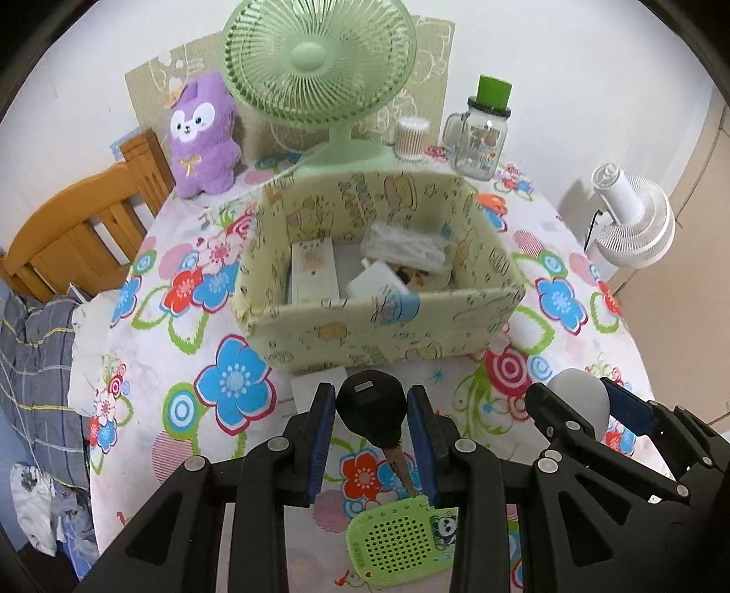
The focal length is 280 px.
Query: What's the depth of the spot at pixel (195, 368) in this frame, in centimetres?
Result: Roughly 23.9 centimetres.
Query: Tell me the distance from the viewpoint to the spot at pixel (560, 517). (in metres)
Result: It's roughly 0.041 metres from the lens.
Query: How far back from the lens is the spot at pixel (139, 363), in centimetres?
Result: It's 23.6 centimetres away.
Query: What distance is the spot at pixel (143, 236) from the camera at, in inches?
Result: 19.8 inches or so.
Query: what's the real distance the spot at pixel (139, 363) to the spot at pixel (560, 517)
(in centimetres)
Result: Roughly 36.2 centimetres in a straight line.
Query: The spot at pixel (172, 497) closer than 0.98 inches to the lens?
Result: nope
